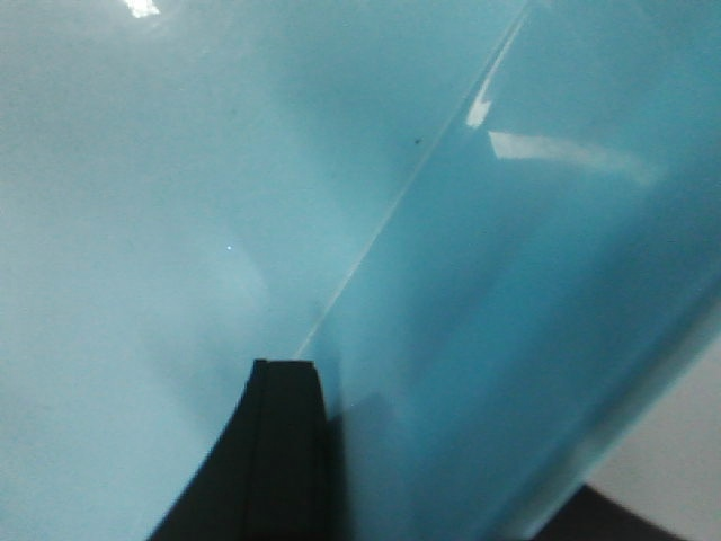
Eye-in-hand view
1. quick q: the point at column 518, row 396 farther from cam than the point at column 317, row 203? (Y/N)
N.
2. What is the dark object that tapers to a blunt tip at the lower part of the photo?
It appears to be a finger of the gripper.
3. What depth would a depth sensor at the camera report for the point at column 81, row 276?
It's about 13.6 centimetres away.
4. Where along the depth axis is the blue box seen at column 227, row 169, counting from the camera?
Looks like 13.0 centimetres.
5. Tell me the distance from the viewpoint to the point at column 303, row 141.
12.9 centimetres from the camera.
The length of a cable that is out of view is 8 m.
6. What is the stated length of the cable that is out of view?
8 m.
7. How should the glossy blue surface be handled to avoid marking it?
Gently, without scraping it.
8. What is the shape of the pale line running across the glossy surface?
Thin and nearly straight.
